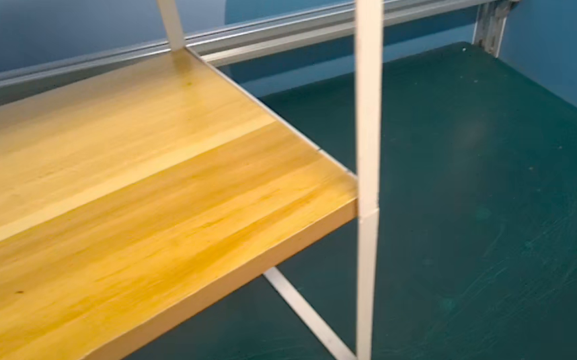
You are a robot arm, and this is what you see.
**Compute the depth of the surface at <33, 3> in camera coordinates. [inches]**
20.2 in

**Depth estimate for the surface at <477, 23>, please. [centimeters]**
69.1 cm

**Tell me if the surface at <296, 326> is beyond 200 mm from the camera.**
yep

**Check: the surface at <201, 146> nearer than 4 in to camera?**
nope

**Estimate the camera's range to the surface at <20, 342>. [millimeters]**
170 mm

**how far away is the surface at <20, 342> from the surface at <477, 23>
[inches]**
27.8 in

